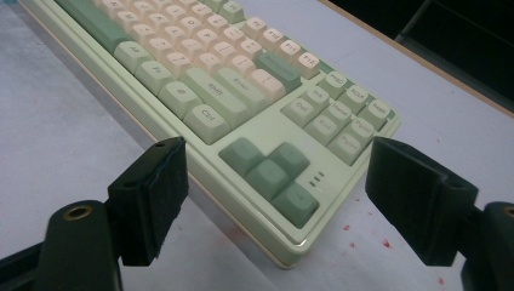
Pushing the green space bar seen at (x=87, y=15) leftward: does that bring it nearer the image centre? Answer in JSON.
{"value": "no"}
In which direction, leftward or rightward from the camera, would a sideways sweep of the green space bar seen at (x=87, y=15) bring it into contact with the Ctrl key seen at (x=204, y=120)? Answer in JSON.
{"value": "rightward"}
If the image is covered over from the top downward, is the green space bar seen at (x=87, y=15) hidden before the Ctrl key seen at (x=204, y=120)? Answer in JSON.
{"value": "yes"}
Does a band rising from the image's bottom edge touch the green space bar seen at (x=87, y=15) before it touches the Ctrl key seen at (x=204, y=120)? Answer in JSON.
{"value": "no"}
